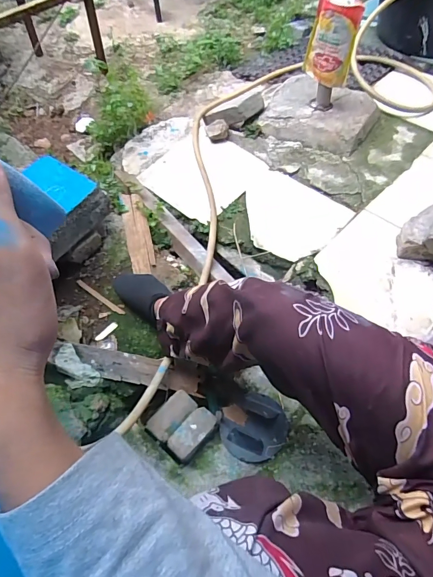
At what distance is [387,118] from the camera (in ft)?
3.698

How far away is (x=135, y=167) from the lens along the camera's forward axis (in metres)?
1.127

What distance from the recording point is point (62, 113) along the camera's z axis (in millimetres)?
1359

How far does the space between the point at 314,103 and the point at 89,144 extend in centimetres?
72.8

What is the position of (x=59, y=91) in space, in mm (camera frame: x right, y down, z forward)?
(-584, -729, 1427)

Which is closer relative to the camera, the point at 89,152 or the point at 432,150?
the point at 432,150

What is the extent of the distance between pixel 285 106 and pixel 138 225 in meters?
0.580

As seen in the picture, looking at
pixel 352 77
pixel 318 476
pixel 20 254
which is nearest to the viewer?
pixel 20 254

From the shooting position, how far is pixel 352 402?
385 mm

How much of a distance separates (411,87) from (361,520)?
130.1 centimetres

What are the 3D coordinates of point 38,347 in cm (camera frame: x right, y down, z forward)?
(-8.1, 2.7, 17.2)

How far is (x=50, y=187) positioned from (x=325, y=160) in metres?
0.719

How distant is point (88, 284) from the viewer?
0.903 meters

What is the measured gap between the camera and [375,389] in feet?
1.221

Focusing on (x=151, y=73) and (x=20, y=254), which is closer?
(x=20, y=254)

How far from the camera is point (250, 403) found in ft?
2.542

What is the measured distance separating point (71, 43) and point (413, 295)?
66.11 inches

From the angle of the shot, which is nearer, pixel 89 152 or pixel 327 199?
pixel 327 199

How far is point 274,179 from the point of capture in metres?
1.053

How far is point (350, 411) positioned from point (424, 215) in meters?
0.641

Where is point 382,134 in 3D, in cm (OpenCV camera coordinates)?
(48.4, -44.8, 109.2)

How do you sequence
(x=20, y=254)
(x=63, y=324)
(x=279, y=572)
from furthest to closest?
1. (x=63, y=324)
2. (x=279, y=572)
3. (x=20, y=254)

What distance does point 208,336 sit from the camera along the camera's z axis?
560mm
